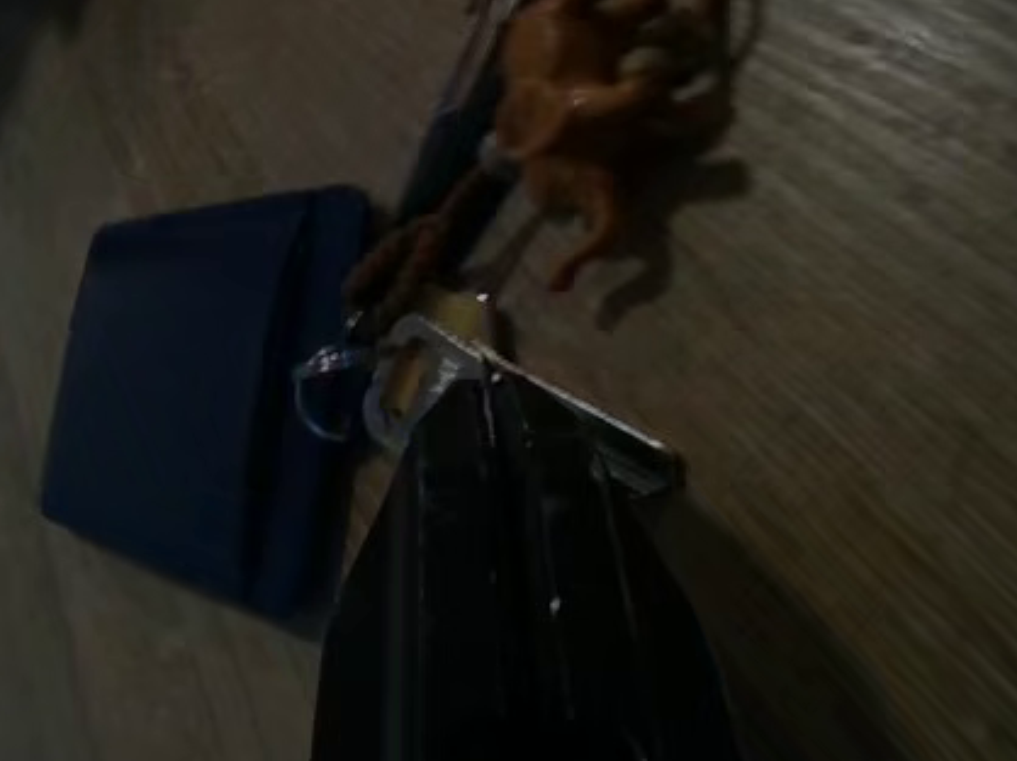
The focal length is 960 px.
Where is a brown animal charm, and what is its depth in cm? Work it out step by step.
Pixel: (590, 103)
Edges: (496, 113), (689, 135)
Apparent span = √((689 - 496)² + (135 - 113)²) = 194 px
Actual span ≈ 2.4 cm
Distance = focal length × actual span / apparent span = 960 × 2.4 / 194 = 11.9 cm
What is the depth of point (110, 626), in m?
0.219
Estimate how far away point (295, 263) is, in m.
0.168
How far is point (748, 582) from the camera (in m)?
0.100
